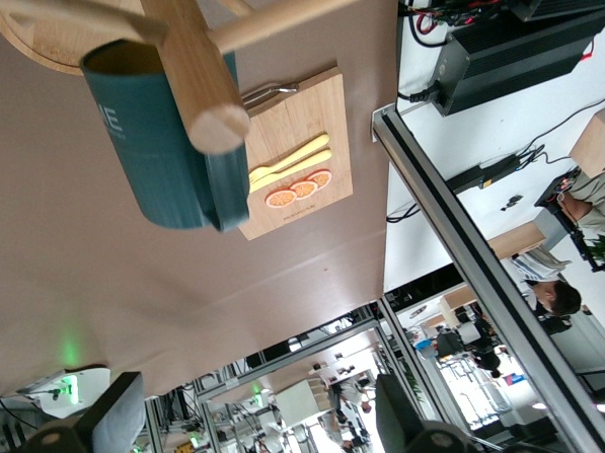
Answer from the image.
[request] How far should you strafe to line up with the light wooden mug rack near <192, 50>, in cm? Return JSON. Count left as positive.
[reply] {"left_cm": 2.6}
